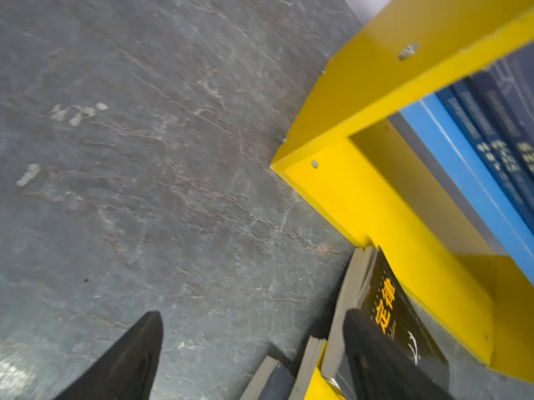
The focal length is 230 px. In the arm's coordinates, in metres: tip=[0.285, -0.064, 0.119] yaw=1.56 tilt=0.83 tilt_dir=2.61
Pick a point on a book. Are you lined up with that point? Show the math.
Book: at (448, 97)
Spot straight below the gripper: (183, 290)
Gap right in the image ≈ 0.111 m
Gap up in the image ≈ 0.111 m
Image right, in the arm's axes = (cos(yaw), sin(yaw)) = (cos(1.56), sin(1.56)) = (0.011, 1.000)
Image up, in the arm's axes = (-sin(yaw), cos(yaw)) = (-1.000, 0.011)
Move = gap right × image right + gap up × image up = 0.111 × (0.011, 1.000) + 0.111 × (-1.000, 0.011) = (-0.110, 0.112) m
Goal = tip + move = (0.285, -0.064) + (-0.110, 0.112) = (0.175, 0.048) m
Length of the move = √((-0.110)² + 0.112²) = 0.157 m
Lined up (within 0.02 m)? 0.157 ≥ 0.02, so no
